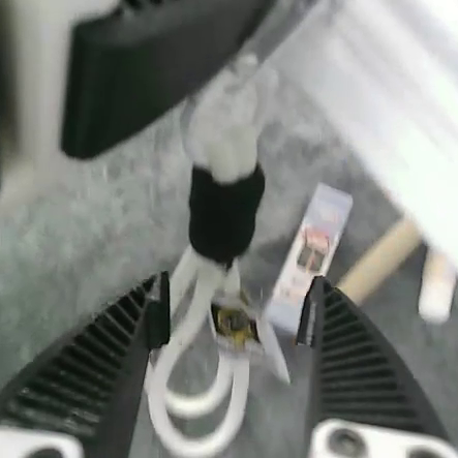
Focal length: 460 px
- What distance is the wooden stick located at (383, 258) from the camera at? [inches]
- 7.5 in
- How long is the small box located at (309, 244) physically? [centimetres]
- 6.3 cm
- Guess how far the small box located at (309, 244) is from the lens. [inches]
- 7.2 in
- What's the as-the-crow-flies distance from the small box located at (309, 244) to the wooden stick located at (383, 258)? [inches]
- 1.3 in
